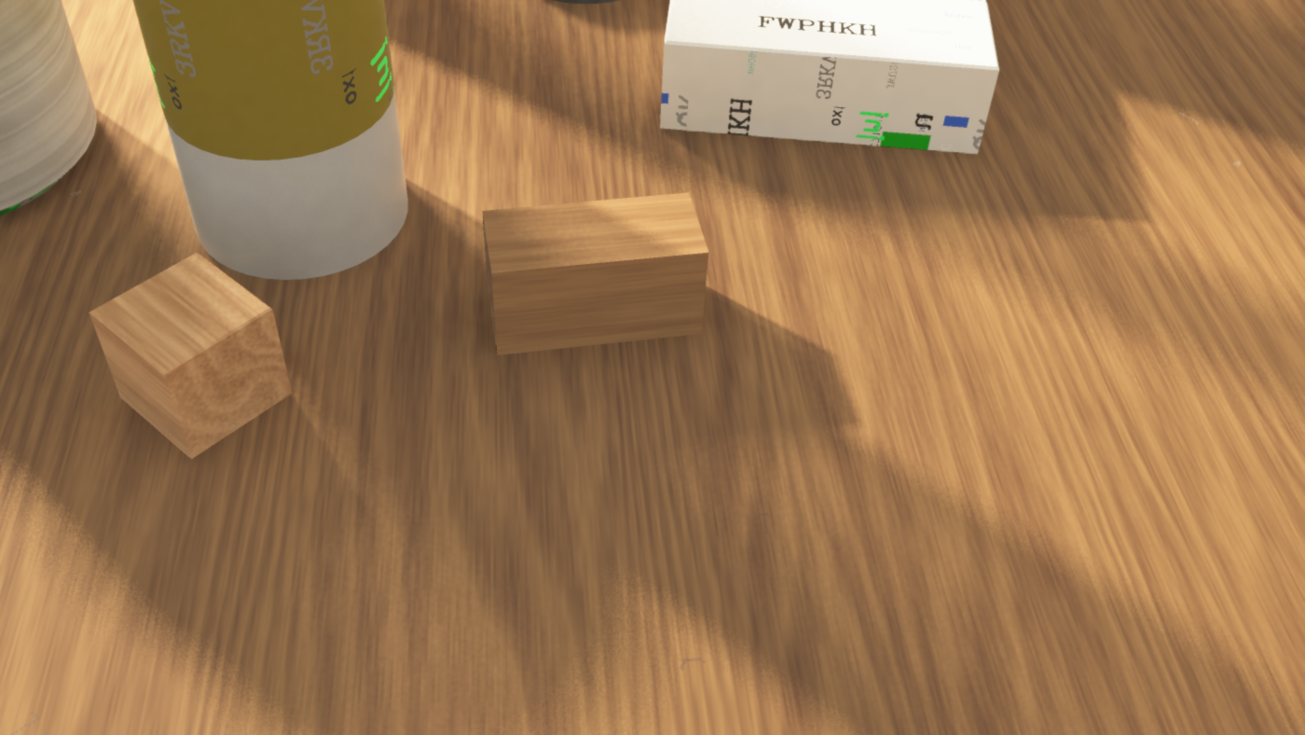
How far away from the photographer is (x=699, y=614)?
0.288m

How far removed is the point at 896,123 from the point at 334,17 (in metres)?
0.176

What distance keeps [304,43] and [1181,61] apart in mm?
302

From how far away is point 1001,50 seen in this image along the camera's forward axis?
0.454 meters

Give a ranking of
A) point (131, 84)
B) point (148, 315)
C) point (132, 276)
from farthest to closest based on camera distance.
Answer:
point (131, 84) → point (132, 276) → point (148, 315)

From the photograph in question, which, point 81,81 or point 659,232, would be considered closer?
point 659,232

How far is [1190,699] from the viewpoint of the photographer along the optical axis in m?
0.278

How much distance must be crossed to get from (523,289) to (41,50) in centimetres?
15.2

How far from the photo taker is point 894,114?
0.403m

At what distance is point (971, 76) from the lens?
15.40 inches

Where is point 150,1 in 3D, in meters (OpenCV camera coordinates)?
(-0.117, -0.085, 0.306)

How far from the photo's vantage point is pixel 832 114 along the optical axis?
15.93 inches

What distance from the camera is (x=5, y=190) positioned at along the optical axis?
14.31 inches

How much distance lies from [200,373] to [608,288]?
99 mm

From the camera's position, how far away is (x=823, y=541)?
0.995 feet

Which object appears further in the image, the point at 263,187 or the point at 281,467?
the point at 263,187

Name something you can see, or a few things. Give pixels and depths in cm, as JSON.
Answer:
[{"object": "cube", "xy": [193, 353], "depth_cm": 29.7}]

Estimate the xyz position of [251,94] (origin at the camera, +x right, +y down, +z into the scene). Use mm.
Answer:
(-96, -66, 317)
